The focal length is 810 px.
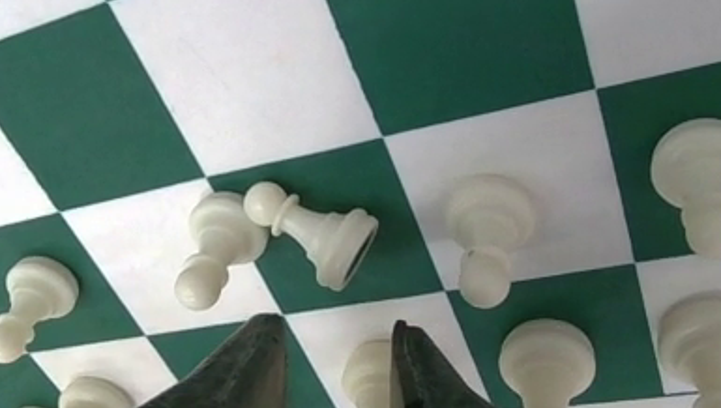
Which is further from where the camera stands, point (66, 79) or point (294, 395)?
point (294, 395)

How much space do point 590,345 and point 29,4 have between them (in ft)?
0.402

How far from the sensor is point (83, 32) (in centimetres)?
14.2

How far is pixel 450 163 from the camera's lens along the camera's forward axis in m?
0.143

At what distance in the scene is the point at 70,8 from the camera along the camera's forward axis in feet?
0.457

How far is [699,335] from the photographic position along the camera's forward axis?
0.479 ft

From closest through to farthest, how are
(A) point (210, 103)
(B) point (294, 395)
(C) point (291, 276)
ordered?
(A) point (210, 103) < (C) point (291, 276) < (B) point (294, 395)

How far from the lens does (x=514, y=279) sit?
15.5 cm

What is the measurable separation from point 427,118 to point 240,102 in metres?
0.033

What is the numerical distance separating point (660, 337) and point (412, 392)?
0.234 feet

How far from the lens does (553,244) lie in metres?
0.148

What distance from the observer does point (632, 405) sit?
0.169 meters

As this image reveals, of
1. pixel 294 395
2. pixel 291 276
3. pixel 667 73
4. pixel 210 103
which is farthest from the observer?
pixel 294 395

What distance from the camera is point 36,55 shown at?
0.482ft

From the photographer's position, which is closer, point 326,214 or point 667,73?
point 667,73

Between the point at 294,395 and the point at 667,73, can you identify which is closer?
the point at 667,73

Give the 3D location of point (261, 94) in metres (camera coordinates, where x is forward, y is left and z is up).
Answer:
(0.142, 0.017, 0.019)

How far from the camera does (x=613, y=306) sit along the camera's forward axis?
0.154 metres

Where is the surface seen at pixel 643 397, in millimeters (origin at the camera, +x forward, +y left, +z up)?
(168, -60, -41)

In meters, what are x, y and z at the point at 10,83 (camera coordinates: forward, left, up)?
(0.152, 0.066, 0.023)

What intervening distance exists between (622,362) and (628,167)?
4.8 centimetres

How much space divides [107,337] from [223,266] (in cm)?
5.3

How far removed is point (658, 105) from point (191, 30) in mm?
77
